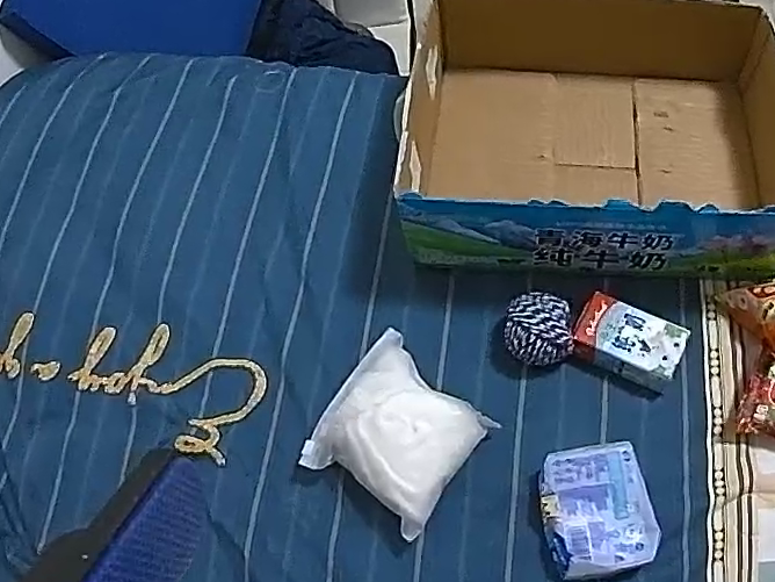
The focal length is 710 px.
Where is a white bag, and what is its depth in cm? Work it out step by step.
Location: (391, 431)
Endpoints: (339, 390), (452, 475)
Size in the image = √((452 − 339)² + (475 − 390)²) = 141 px
True size ≈ 11.8 cm
Distance from the camera = focal length × true size / size in the image = 710 × 11.8 / 141 = 59.4 cm
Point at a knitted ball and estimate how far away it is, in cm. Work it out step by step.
Location: (540, 316)
Endpoints: (537, 292), (537, 367)
Size in the image = 367 − 292 = 75 px
True size ≈ 6.7 cm
Distance from the camera = focal length × true size / size in the image = 710 × 6.7 / 75 = 63.4 cm
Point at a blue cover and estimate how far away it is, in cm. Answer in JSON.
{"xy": [211, 206], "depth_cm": 72.1}
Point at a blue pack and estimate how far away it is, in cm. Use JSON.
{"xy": [592, 495], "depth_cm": 55.8}
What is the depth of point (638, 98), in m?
0.803
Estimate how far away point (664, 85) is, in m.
0.812
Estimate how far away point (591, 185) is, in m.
0.744
